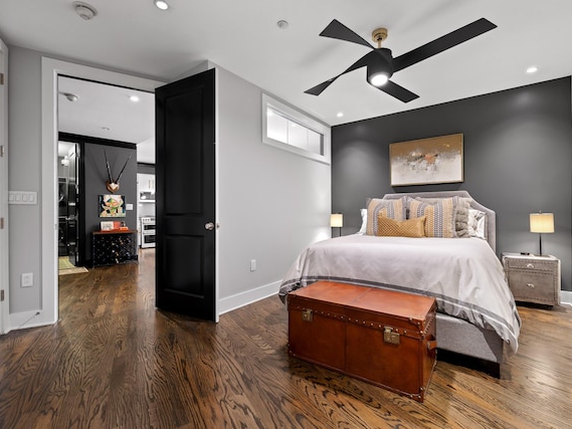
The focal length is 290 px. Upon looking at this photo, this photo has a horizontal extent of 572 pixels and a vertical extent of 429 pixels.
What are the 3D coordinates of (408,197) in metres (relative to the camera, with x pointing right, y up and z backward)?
(1.72, 0.24, -4.10)

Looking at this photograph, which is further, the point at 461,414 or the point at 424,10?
the point at 424,10

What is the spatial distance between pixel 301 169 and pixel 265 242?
1294 millimetres

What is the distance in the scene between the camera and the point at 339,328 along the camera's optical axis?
6.05 feet

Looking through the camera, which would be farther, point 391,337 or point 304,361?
point 304,361

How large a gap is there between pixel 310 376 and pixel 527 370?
141 cm

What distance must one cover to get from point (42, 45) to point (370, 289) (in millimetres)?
3501

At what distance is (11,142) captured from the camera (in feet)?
8.42

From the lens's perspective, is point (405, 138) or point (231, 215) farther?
point (405, 138)

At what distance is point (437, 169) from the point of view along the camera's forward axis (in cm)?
406

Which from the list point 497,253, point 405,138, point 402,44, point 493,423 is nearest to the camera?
point 493,423

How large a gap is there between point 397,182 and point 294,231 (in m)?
1.74

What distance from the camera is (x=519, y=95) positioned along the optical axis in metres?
3.54

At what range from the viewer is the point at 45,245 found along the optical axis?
8.88 feet

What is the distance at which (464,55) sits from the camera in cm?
283

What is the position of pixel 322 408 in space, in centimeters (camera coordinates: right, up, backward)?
(19, -102, -153)

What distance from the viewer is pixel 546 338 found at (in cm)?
236

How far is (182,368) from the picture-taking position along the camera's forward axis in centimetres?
193

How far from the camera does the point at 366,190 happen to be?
4690mm

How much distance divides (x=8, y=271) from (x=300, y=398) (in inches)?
108

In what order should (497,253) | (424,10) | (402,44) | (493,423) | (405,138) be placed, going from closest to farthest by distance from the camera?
(493,423) → (424,10) → (402,44) → (497,253) → (405,138)

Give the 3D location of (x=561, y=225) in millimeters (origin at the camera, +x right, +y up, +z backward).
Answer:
(3160, -126, -3345)

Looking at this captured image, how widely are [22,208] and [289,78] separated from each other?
2.91 m
